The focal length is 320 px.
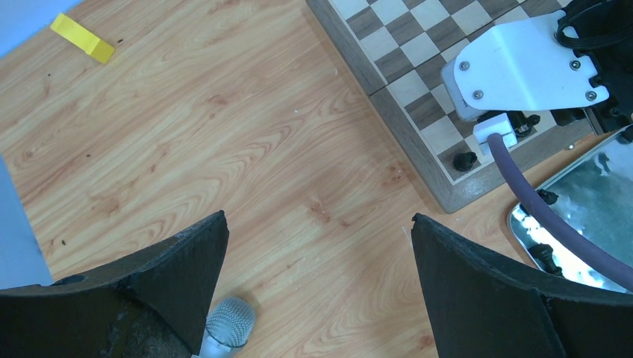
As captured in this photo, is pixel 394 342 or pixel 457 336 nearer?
pixel 457 336

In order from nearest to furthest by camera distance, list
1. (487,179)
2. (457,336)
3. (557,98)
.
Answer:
(457,336)
(557,98)
(487,179)

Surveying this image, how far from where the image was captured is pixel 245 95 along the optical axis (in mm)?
384

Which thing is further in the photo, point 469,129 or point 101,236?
point 101,236

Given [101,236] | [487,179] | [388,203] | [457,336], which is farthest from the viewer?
[101,236]

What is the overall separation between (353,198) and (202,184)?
6.94 inches

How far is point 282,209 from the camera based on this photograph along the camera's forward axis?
359 millimetres

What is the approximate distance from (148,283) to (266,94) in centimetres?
32.7

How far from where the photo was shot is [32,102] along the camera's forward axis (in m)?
0.429

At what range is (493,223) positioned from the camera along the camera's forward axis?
1.063ft

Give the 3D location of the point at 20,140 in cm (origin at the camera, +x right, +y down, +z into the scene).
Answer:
(-40.1, -5.5, 42.4)

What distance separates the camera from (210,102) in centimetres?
39.0

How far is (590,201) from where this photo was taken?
31.1cm

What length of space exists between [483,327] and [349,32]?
331 mm

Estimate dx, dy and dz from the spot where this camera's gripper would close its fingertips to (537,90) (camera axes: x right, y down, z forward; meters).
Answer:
(0.121, -0.068, 0.027)

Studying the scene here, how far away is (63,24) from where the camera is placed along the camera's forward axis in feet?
1.343

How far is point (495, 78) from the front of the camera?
183 millimetres

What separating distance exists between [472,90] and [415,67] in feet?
0.496

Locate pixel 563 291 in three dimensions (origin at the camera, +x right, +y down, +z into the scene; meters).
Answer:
(0.049, 0.023, 0.065)

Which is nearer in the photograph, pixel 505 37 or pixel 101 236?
pixel 505 37

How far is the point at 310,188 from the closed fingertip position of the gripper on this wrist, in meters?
0.209

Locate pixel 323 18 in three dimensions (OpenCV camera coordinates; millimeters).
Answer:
(1, -181, 355)

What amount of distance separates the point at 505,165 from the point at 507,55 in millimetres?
68

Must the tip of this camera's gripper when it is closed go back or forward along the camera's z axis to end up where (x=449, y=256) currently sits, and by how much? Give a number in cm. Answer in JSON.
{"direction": "back", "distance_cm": 4.3}

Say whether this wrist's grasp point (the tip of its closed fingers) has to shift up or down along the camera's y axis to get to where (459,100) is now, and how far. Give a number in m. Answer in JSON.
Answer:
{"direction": "up", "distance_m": 0.069}

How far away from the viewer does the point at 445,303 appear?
4.29 inches

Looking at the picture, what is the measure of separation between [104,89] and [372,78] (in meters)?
0.344
